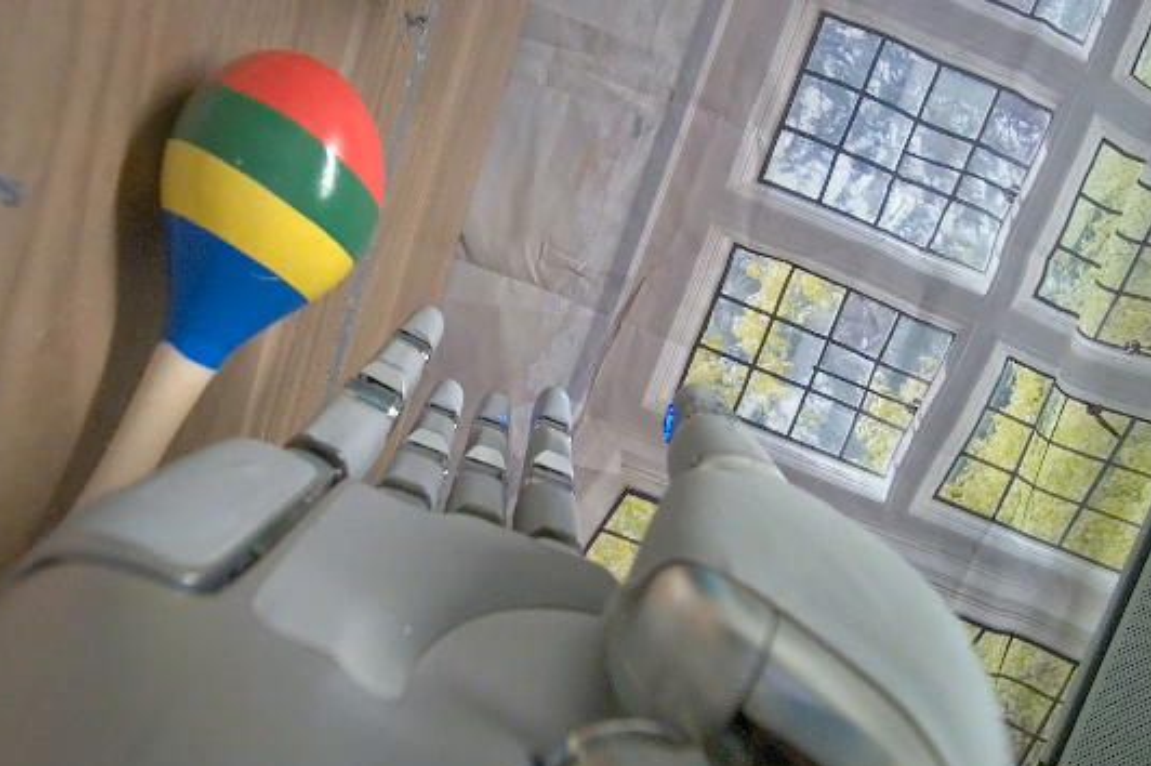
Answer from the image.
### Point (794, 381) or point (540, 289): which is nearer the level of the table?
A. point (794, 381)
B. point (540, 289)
B

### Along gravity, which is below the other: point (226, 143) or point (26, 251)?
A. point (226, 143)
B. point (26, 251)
B

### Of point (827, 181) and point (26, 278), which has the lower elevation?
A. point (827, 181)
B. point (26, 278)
B

